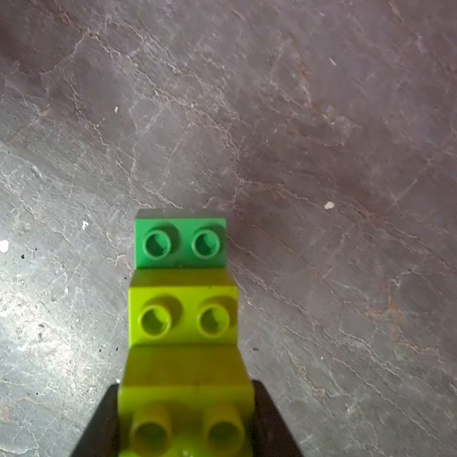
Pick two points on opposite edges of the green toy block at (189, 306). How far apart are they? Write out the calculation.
Physical size ≈ 3.1 cm
Edges: (128, 307), (236, 306)
Size in the image = √((236 - 128)² + (307 - 306)²) = 108 px
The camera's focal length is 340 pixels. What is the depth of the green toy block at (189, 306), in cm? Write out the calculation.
Distance = focal length × physical size / size in the image = 340 × 3.1 / 108 = 9.8 cm
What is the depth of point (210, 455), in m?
0.082
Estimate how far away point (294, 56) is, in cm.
24.7
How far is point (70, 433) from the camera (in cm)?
25.8
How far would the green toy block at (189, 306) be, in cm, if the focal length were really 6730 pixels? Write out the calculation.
Distance = focal length × physical size / size in the image = 6730 × 3.1 / 108 = 193.2 cm
